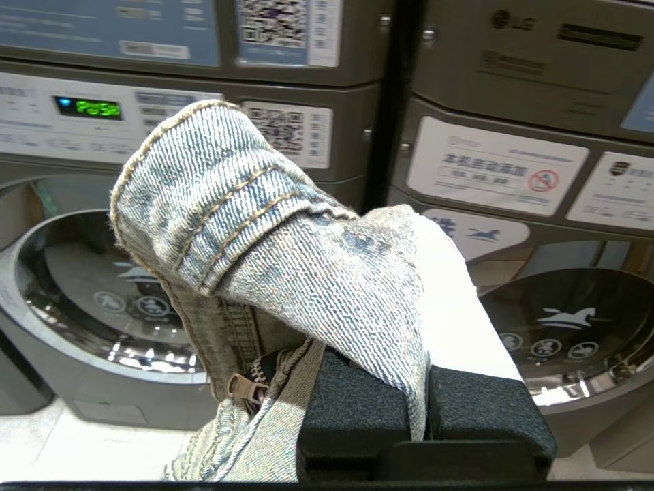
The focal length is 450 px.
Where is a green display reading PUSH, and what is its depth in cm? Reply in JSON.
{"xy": [85, 108], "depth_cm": 49.0}
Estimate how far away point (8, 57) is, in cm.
44.7
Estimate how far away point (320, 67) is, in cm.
47.3
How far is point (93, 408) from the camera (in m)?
1.06
